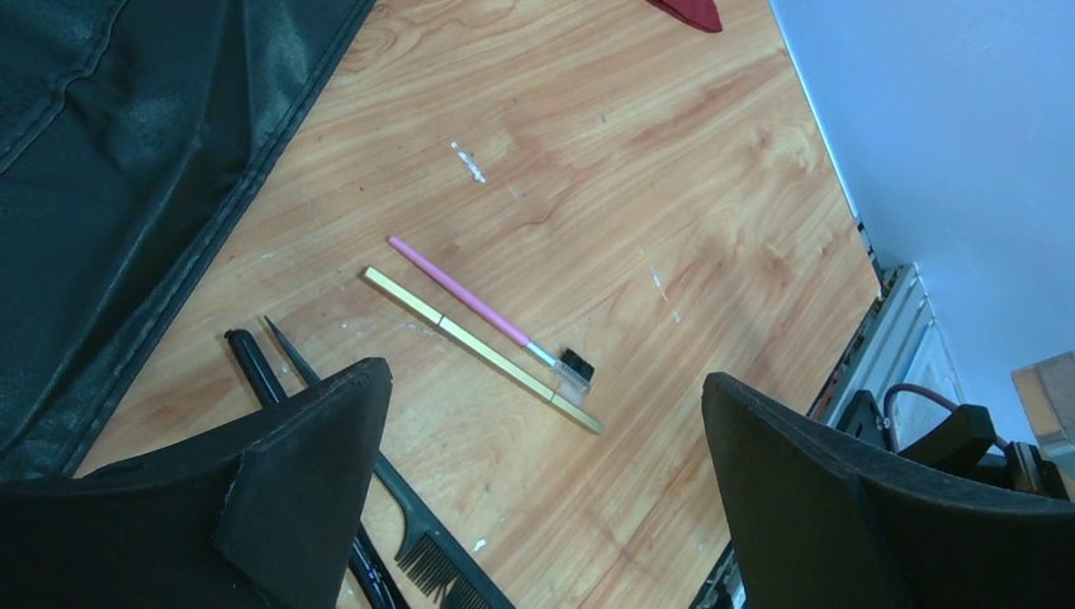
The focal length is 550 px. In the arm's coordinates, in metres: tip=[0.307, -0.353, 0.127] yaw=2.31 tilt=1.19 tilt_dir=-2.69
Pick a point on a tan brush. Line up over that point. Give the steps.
Tan brush: pixel (412, 303)
Going straight down, the gripper lands at: (394, 396)
Gap right in the image ≈ 0.002 m
Gap up in the image ≈ 0.041 m
Image right, in the arm's axes = (cos(yaw), sin(yaw)) = (cos(2.31), sin(2.31)) = (-0.674, 0.739)
Image up, in the arm's axes = (-sin(yaw), cos(yaw)) = (-0.739, -0.674)
Move = gap right × image right + gap up × image up = 0.002 × (-0.674, 0.739) + 0.041 × (-0.739, -0.674) = (-0.032, -0.026) m
Goal = tip + move = (0.307, -0.353) + (-0.032, -0.026) = (0.275, -0.379) m
Length of the move = √((-0.032)² + (-0.026)²) = 0.041 m
Already lined up (within 0.02 m)? 0.041 ≥ 0.02, so no
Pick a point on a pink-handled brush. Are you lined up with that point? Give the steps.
Pink-handled brush: pixel (572, 371)
Going straight down, the gripper lands at: (394, 396)
Gap right in the image ≈ 0.097 m
Gap up in the image ≈ 0.019 m
Image right, in the arm's axes = (cos(yaw), sin(yaw)) = (cos(2.31), sin(2.31)) = (-0.674, 0.739)
Image up, in the arm's axes = (-sin(yaw), cos(yaw)) = (-0.739, -0.674)
Move = gap right × image right + gap up × image up = 0.097 × (-0.674, 0.739) + 0.019 × (-0.739, -0.674) = (-0.079, 0.059) m
Goal = tip + move = (0.307, -0.353) + (-0.079, 0.059) = (0.228, -0.294) m
Length of the move = √((-0.079)² + 0.059²) = 0.099 m
Lined up (within 0.02 m)? 0.099 ≥ 0.02, so no
